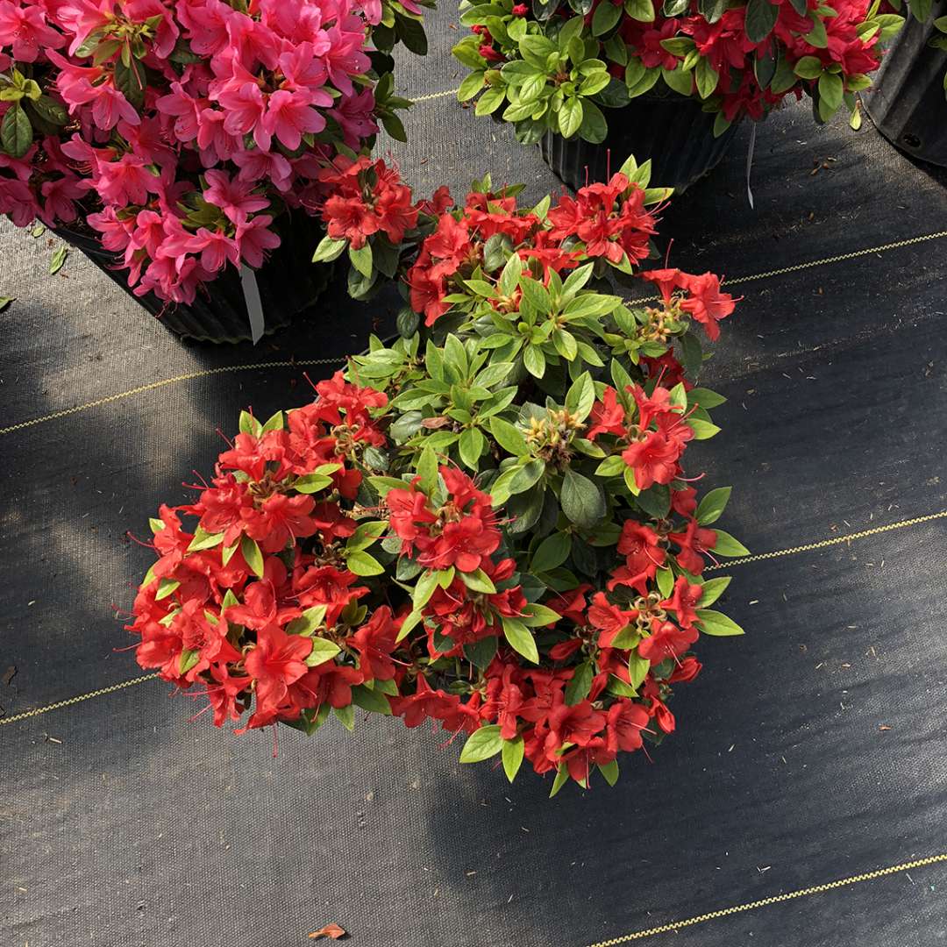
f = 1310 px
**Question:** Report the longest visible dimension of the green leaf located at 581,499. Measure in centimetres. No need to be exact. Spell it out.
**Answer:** five centimetres

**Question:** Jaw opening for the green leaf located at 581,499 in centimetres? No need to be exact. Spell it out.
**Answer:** three centimetres

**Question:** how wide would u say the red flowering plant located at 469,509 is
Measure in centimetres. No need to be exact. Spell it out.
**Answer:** fifty-one centimetres

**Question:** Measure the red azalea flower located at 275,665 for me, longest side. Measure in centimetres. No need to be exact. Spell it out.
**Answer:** seven centimetres

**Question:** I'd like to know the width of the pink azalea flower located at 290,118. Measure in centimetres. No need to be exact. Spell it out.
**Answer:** six centimetres

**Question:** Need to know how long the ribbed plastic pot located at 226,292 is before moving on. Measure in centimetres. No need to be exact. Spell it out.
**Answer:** thirty-two centimetres

